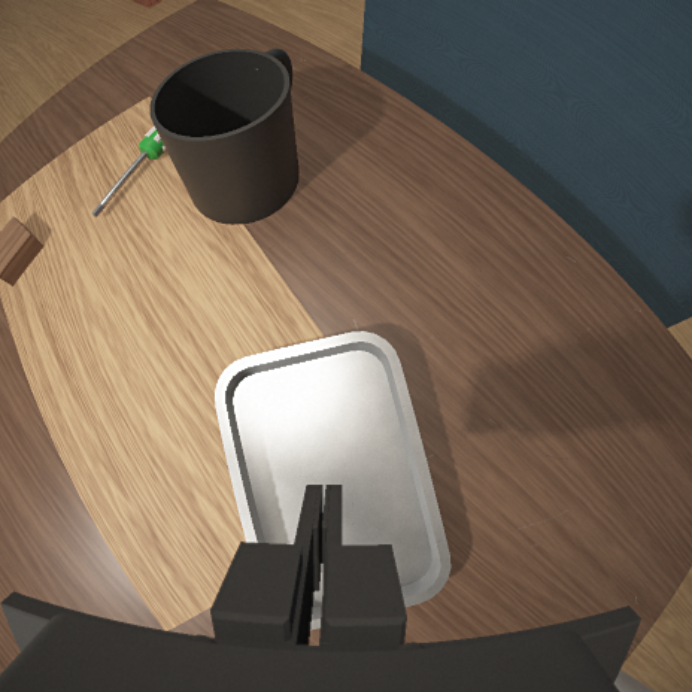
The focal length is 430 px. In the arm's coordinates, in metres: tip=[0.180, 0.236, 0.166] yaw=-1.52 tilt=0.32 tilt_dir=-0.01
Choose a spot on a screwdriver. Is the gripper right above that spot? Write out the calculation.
Screwdriver: pixel (149, 152)
Where the gripper would land: (328, 489)
Error right in the image ≈ -0.144 m
Error up in the image ≈ 0.244 m
Image right, in the arm's axes = (cos(yaw), sin(yaw)) = (cos(-1.52), sin(-1.52)) = (0.051, -0.999)
Image up, in the arm's axes = (-sin(yaw), cos(yaw)) = (0.999, 0.051)
Move = error right × image right + error up × image up = -0.144 × (0.051, -0.999) + 0.244 × (0.999, 0.051) = (0.236, 0.156) m
Target = tip + move = (0.180, 0.236) + (0.236, 0.156) = (0.416, 0.392) m
Length of the move = √(0.236² + 0.156²) = 0.283 m
Lined up (within 0.02 m)? 0.283 ≥ 0.02, so no
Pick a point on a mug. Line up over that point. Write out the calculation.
Mug: pixel (240, 158)
Where the gripper would land: (328, 489)
Error right in the image ≈ -0.051 m
Error up in the image ≈ 0.182 m
Image right, in the arm's axes = (cos(yaw), sin(yaw)) = (cos(-1.52), sin(-1.52)) = (0.051, -0.999)
Image up, in the arm's axes = (-sin(yaw), cos(yaw)) = (0.999, 0.051)
Move = error right × image right + error up × image up = -0.051 × (0.051, -0.999) + 0.182 × (0.999, 0.051) = (0.179, 0.060) m
Target = tip + move = (0.180, 0.236) + (0.179, 0.060) = (0.359, 0.296) m
Length of the move = √(0.179² + 0.060²) = 0.189 m
Lined up already (within 0.02 m)? 0.189 ≥ 0.02, so no
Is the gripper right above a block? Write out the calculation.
Block: pixel (12, 251)
Where the gripper would land: (328, 489)
Error right in the image ≈ -0.253 m
Error up in the image ≈ 0.162 m
Image right, in the arm's axes = (cos(yaw), sin(yaw)) = (cos(-1.52), sin(-1.52)) = (0.051, -0.999)
Image up, in the arm's axes = (-sin(yaw), cos(yaw)) = (0.999, 0.051)
Move = error right × image right + error up × image up = -0.253 × (0.051, -0.999) + 0.162 × (0.999, 0.051) = (0.149, 0.261) m
Target = tip + move = (0.180, 0.236) + (0.149, 0.261) = (0.329, 0.497) m
Length of the move = √(0.149² + 0.261²) = 0.301 m
Lined up (within 0.02 m)? 0.301 ≥ 0.02, so no
